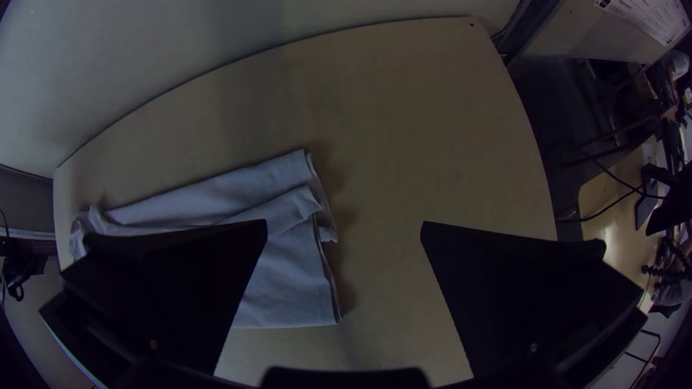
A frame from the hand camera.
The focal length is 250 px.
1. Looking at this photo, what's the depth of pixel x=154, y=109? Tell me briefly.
33.3 cm.
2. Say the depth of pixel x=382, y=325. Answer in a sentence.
It's roughly 25.0 cm from the lens.
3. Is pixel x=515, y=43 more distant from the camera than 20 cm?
Yes
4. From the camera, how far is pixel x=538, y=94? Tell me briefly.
Maybe 53.8 cm.
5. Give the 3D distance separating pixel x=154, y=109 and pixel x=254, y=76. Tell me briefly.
roughly 20.5 cm
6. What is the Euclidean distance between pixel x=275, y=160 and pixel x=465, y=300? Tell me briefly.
Roughly 25.5 cm in a straight line.
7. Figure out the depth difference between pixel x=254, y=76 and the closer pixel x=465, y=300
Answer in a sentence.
It's 25.6 cm deeper.
